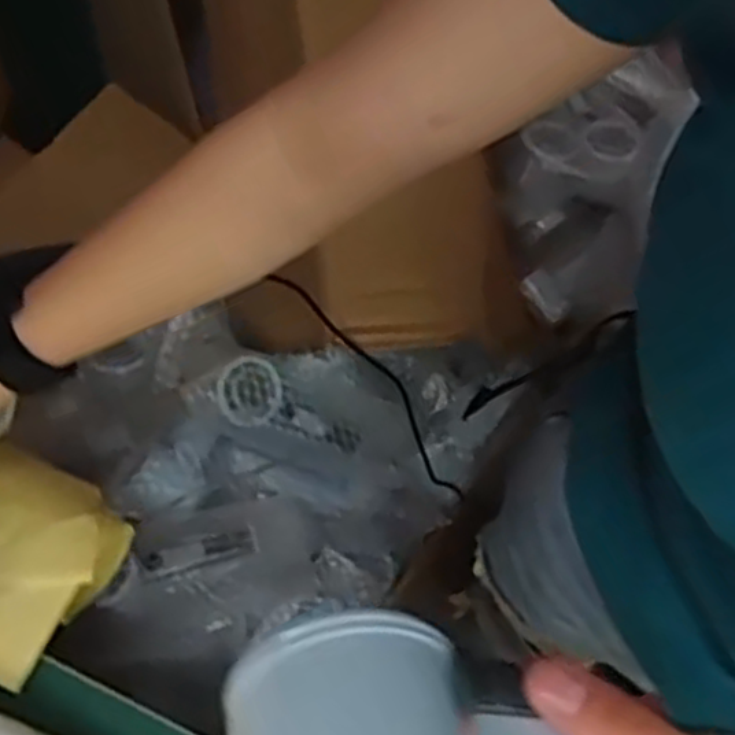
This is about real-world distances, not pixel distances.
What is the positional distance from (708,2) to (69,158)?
32.05 inches

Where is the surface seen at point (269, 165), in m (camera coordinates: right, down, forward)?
(-0.039, -0.080, 0.377)

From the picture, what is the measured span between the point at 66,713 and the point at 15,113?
2.267 ft

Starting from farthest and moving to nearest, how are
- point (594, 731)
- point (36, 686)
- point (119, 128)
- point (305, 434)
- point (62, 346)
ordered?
point (119, 128) > point (305, 434) > point (36, 686) > point (62, 346) > point (594, 731)

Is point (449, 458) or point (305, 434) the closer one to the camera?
point (305, 434)

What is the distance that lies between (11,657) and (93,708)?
1.95 inches

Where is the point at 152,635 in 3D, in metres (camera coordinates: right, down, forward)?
(-0.170, 0.212, 0.765)

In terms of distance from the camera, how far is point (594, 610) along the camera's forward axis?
508mm

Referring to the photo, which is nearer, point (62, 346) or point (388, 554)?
point (62, 346)

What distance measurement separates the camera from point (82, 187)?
0.992 meters

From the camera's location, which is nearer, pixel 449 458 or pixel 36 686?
pixel 36 686

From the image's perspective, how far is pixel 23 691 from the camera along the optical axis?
0.491 m

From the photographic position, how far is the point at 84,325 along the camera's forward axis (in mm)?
438

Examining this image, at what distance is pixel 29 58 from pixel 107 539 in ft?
2.024

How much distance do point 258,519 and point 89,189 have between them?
16.72 inches

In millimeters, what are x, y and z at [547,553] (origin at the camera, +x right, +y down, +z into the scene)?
(96, 99, 521)

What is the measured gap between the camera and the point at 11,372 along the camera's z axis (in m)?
0.450

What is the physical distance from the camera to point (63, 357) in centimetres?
45.5

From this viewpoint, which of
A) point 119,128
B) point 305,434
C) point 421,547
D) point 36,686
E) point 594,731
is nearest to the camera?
point 594,731

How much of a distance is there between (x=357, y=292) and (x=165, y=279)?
10.29 inches

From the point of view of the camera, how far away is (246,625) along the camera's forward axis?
2.573 feet

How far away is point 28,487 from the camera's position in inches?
21.47

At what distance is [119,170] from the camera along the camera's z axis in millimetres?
1010
